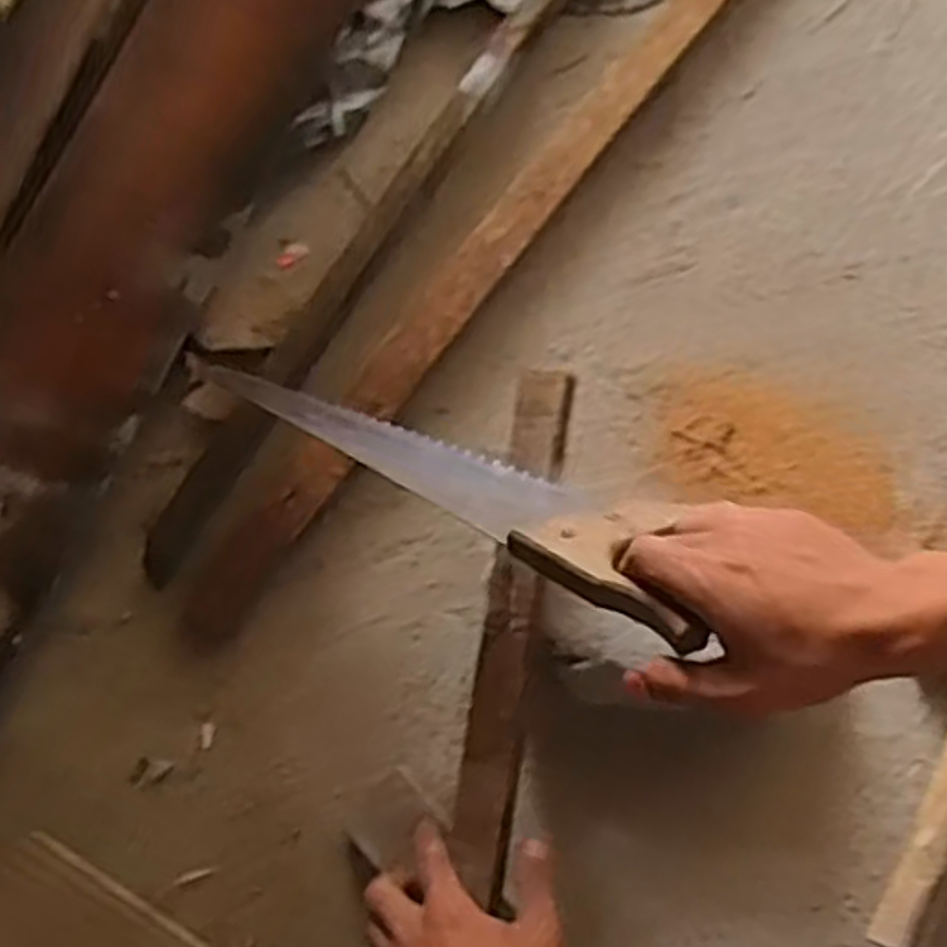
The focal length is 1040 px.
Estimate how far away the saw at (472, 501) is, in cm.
58.7
